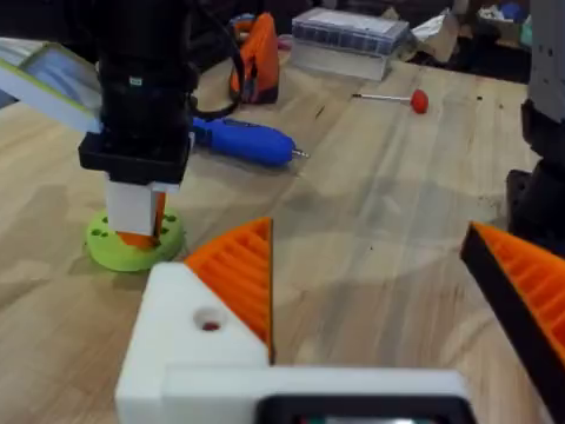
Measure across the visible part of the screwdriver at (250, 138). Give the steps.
Physical size: about 4.5 cm
Edges: (245, 159), (255, 123)
Apparent size = sqrt((255 - 245)^2 + (159 - 123)^2) = 37 px
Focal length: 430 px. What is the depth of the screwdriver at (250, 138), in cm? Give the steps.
Distance from the camera = focal length * physical size / apparent size = 430 * 4.5 / 37 = 52.3 cm
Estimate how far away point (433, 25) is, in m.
1.53
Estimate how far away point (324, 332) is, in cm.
34.7
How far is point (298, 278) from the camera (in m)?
0.39
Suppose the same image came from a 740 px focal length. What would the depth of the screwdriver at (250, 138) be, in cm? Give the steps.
Distance from the camera = focal length * physical size / apparent size = 740 * 4.5 / 37 = 90.0 cm
